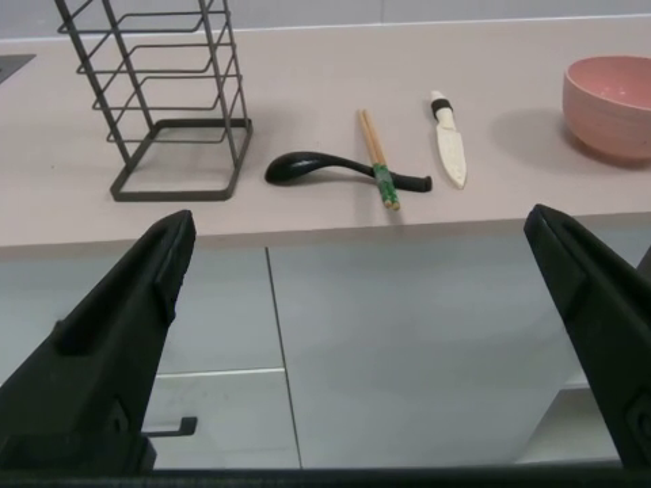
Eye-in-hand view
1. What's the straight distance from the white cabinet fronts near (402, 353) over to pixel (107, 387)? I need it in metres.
Somewhere around 0.489 m.
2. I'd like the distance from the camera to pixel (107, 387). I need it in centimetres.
It's 7.7 cm away.
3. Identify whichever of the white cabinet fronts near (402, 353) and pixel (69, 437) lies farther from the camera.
The farther one is the white cabinet fronts near (402, 353).
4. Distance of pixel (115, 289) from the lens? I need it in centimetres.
Looks like 9.5 cm.
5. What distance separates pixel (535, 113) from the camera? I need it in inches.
It's about 21.7 in away.
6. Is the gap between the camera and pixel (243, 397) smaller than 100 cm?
Yes
